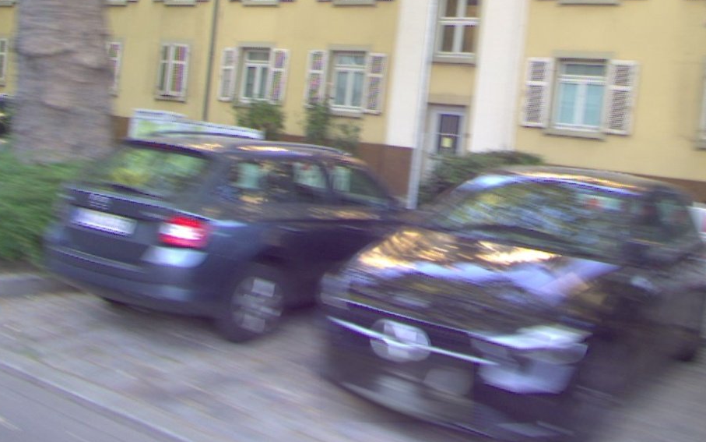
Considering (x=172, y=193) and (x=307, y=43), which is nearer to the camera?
(x=172, y=193)

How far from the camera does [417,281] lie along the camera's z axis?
444 centimetres

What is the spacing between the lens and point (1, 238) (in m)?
6.98

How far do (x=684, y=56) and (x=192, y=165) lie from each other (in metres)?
13.2

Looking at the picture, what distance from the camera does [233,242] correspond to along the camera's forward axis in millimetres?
5696

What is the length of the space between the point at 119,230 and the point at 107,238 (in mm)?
126

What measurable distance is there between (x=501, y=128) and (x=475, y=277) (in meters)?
14.1

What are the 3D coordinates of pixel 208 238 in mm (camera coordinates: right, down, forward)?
(-1005, 114, 5559)

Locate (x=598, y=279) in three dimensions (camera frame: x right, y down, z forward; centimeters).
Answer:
(147, 34, 449)

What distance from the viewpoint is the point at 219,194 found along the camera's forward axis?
574cm

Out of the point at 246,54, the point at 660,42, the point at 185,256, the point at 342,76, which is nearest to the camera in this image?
the point at 185,256

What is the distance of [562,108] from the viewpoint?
1747 centimetres

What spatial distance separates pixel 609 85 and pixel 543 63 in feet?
5.49

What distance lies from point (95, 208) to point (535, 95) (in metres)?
13.7

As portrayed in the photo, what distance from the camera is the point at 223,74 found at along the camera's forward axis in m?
23.7

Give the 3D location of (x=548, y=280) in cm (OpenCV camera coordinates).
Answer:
(114, 33, 442)

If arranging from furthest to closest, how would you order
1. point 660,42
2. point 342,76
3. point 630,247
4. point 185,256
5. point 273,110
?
1. point 342,76
2. point 273,110
3. point 660,42
4. point 185,256
5. point 630,247

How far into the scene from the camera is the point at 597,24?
16.8 m

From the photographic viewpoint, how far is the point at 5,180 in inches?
308

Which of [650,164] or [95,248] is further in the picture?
[650,164]

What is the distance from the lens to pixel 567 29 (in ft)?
56.2

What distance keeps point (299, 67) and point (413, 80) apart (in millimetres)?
4046
